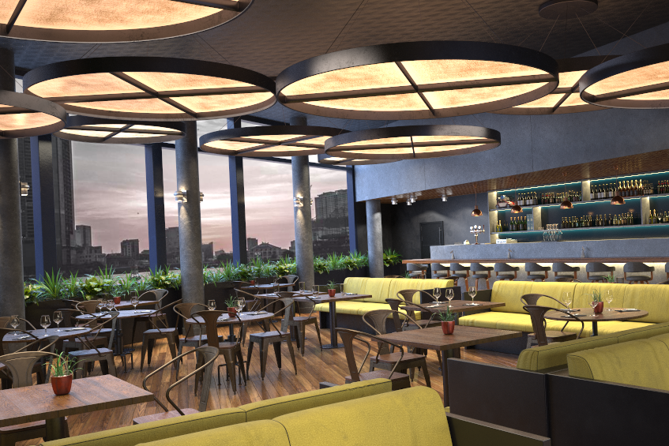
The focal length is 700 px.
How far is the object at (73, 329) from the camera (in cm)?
754.0
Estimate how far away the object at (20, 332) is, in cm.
750.5
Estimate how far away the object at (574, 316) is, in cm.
669.5
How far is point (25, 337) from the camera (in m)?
7.014
